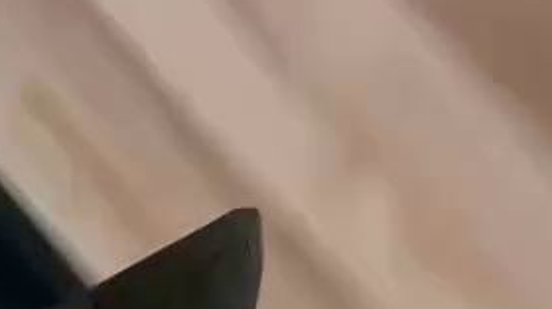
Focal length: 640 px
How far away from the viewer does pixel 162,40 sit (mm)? 252
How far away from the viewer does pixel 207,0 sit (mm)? 239
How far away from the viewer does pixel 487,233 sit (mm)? 211
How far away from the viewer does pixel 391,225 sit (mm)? 227
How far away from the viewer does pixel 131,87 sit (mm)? 265
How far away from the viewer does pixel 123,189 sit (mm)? 280
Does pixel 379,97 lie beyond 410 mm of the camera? No
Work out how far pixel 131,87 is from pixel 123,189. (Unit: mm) 43
